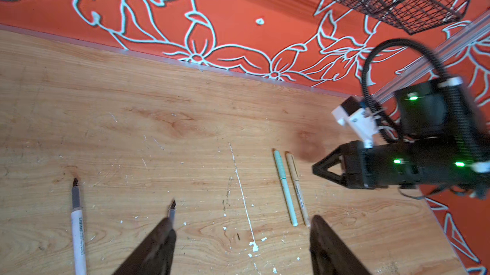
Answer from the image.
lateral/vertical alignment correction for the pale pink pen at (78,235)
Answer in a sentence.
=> Move the gripper 199 mm to the left and 146 mm down.
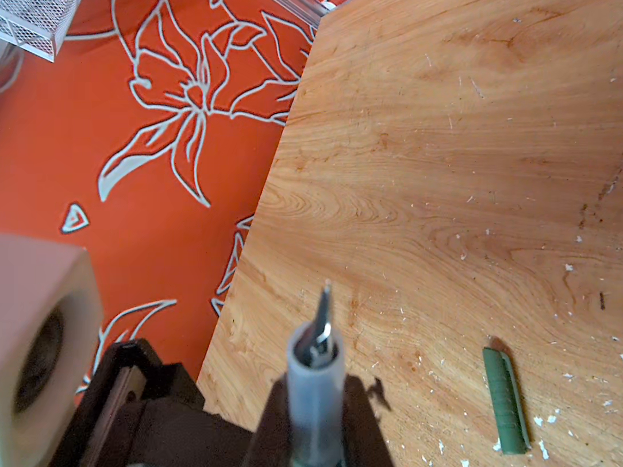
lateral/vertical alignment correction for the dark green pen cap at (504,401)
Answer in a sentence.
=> Move the gripper 121 mm to the right and 143 mm down.
